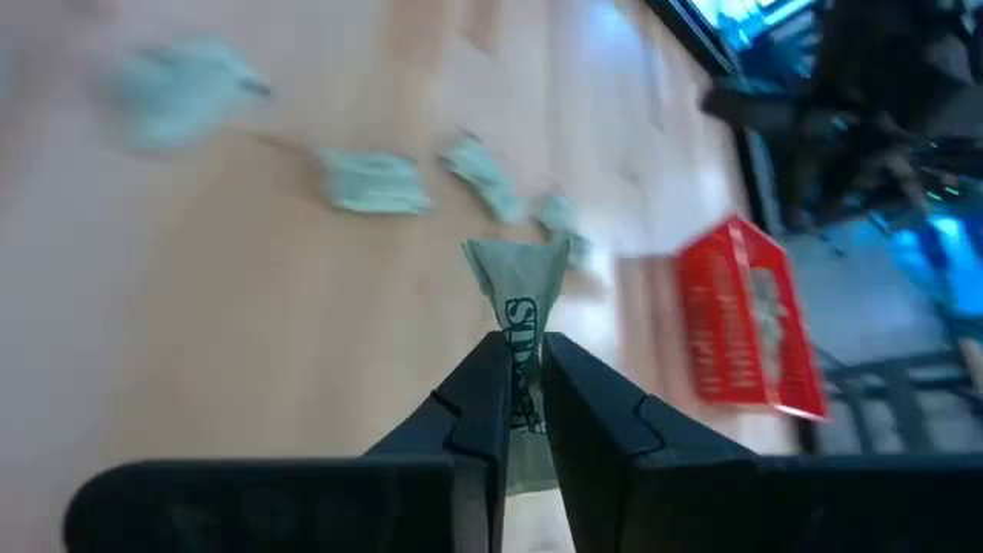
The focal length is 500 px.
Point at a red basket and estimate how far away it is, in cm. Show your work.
Pixel: (734, 248)
Endpoints: (714, 227), (762, 404)
Apparent size = √((762 - 714)² + (404 - 227)²) = 183 px
Physical size ≈ 13.5 cm
Distance = focal length · physical size / apparent size = 500 · 13.5 / 183 = 36.9 cm
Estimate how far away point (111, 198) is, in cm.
16.0
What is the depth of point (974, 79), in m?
0.25
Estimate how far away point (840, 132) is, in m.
0.33
